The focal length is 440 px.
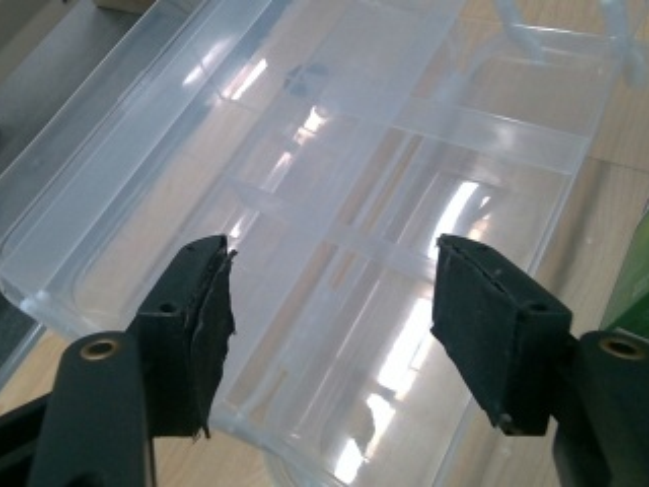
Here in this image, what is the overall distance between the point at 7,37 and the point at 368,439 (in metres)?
1.331

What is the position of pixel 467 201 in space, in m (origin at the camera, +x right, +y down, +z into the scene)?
(0.115, -0.034, 0.366)

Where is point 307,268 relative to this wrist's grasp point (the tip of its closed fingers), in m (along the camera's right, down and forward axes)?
(-0.015, 0.014, 0.254)

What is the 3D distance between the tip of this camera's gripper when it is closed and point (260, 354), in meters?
0.246

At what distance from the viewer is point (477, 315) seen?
0.283 ft

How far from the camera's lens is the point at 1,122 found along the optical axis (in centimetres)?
153.6

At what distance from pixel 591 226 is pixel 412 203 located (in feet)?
0.423

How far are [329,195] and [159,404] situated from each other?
331 mm

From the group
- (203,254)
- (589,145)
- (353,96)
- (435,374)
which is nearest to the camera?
(203,254)

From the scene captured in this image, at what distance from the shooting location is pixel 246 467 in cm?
30.7

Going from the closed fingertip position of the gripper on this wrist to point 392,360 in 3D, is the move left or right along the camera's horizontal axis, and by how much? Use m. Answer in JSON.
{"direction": "right", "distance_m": 0.048}

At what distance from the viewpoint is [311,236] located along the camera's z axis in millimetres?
381

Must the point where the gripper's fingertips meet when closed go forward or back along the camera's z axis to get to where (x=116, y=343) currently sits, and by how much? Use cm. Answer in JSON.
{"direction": "back", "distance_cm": 4.9}

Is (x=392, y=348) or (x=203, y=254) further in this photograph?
(x=392, y=348)

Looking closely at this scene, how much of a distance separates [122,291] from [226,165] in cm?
15.7

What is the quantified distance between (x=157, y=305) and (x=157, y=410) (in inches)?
0.74

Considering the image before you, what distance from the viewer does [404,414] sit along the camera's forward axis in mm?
304

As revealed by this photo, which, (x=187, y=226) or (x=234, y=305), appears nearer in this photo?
(x=234, y=305)

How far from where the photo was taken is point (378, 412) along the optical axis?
0.307m

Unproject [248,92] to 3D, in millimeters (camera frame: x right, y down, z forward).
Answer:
(-84, -166, 477)

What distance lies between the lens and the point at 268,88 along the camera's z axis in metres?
0.474

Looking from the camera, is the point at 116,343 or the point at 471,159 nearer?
the point at 116,343

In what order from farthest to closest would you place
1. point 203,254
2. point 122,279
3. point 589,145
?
point 122,279 > point 589,145 > point 203,254

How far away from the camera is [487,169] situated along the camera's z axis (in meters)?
0.375

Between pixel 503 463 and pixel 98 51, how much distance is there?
1854 millimetres

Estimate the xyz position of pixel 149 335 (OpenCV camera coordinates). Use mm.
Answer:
(-29, 15, 69)

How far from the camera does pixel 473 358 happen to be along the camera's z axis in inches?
3.44
